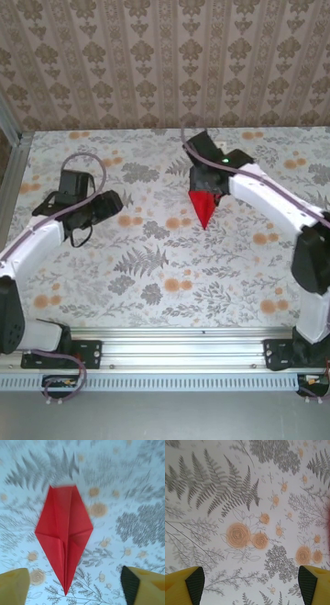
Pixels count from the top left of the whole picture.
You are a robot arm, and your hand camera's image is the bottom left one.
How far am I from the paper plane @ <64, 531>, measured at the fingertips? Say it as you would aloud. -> fifteen centimetres
